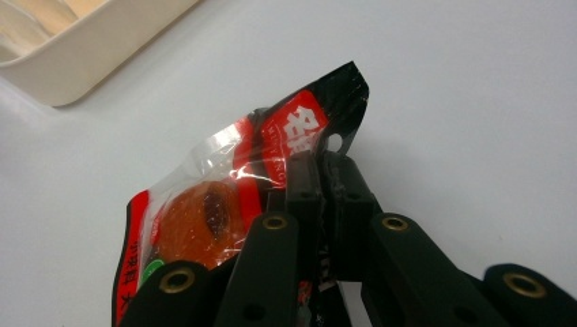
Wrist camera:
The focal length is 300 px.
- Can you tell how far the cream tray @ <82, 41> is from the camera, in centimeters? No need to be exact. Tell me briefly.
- From where the picture was taken, the cream tray @ <82, 41> is about 21 centimeters away.
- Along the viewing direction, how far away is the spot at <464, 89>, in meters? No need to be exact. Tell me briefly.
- The range from the camera to the spot at <464, 89> is 0.20 meters.
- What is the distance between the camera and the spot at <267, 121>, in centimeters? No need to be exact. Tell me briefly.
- Along the camera's viewing axis, the spot at <267, 121> is 12 centimeters out.
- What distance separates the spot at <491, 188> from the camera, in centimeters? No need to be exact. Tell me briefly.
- The distance from the camera to the spot at <491, 188> is 17 centimeters.
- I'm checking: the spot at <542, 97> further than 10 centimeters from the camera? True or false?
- true
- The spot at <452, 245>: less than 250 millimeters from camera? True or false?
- true
